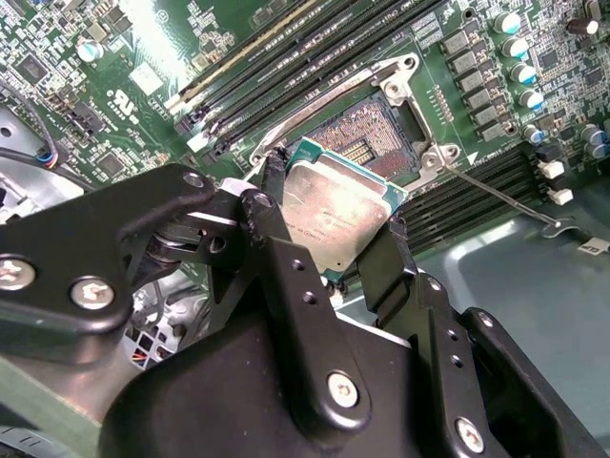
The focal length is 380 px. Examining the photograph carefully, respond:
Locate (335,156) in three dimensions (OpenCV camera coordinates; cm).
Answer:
(1.2, -2.6, 14.1)

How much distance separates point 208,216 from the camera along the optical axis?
108 mm

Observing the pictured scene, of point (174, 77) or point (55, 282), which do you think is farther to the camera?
point (174, 77)

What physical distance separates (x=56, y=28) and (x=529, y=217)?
27.8cm

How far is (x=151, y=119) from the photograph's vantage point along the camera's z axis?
0.203m

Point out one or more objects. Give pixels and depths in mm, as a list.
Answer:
- cpu (337, 191): 141 mm

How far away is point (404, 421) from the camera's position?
0.072 m

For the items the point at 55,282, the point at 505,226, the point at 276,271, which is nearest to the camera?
the point at 55,282

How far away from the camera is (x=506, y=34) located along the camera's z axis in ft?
0.580

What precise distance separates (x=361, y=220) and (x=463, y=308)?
0.355 ft

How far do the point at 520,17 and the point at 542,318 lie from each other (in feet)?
0.471

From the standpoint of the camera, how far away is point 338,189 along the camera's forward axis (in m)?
0.141

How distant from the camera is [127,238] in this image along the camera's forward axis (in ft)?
0.260

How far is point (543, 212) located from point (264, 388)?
8.86 inches

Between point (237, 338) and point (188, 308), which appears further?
point (188, 308)

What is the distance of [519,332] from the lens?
0.608ft

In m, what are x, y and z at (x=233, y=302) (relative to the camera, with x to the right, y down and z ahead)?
(-0.019, 0.020, 0.101)

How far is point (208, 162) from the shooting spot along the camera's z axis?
203 mm
